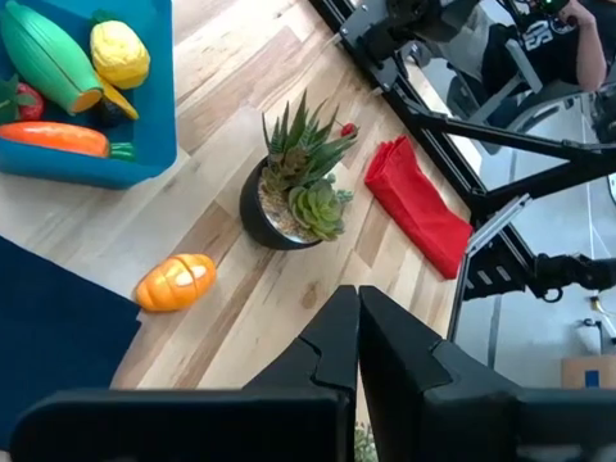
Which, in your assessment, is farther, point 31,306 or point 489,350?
point 489,350

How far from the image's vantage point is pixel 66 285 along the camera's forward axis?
31.3cm

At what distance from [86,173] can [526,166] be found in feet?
12.269

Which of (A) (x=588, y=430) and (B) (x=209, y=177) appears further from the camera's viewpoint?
(B) (x=209, y=177)

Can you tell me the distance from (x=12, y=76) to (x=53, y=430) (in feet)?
1.273

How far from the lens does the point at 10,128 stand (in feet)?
0.955

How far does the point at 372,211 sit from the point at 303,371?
1.805 ft

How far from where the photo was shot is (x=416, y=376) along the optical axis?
6.1cm

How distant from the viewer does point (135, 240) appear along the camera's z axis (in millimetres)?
365

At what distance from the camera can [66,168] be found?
1.008 ft

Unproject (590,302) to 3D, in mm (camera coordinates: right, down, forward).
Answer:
(2784, 700, 3929)

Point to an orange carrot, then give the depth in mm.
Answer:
(54, 136), 308 mm

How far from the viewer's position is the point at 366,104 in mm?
673

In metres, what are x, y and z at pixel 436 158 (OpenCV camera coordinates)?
(0.241, -0.135, 0.764)

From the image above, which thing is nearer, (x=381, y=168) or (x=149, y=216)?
(x=149, y=216)

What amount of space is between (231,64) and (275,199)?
200 millimetres

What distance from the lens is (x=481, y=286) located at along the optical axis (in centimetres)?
93.9

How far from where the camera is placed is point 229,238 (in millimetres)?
429

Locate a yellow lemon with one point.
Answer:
(122, 51)
